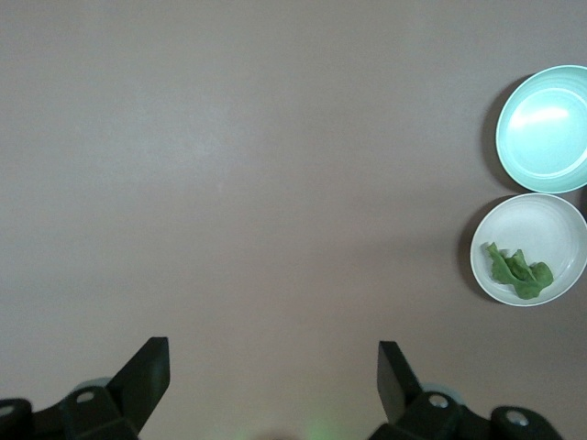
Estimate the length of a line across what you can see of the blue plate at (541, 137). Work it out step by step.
Actual size ≈ 18.8 cm
Edge pixels: (541, 71), (541, 192)
Size in the image = 192 - 71 = 121 px
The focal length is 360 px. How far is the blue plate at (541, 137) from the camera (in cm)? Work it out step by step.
Depth = focal length × actual size / size in the image = 360 × 18.8 / 121 = 55.9 cm
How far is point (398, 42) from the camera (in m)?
0.566
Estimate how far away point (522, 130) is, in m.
0.576
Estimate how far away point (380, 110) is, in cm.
58.5
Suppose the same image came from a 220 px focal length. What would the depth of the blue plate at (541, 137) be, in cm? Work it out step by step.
Depth = focal length × actual size / size in the image = 220 × 18.8 / 121 = 34.2 cm
